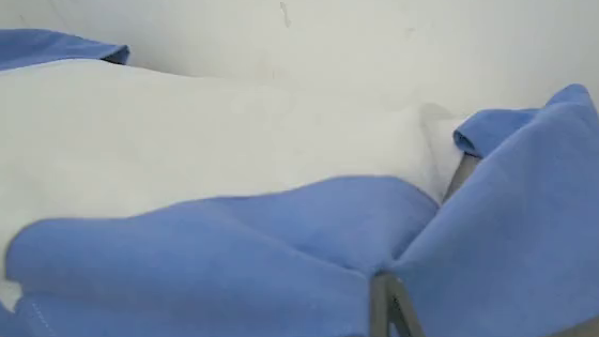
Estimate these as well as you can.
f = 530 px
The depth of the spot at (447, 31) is 40.0 cm.
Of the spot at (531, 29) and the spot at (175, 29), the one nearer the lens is the spot at (531, 29).
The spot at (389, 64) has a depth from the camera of 44.0 cm.
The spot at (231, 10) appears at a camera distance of 47.2 cm.
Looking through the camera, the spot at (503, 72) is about 40.1 cm away.
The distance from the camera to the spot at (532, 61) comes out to 38.5 cm.
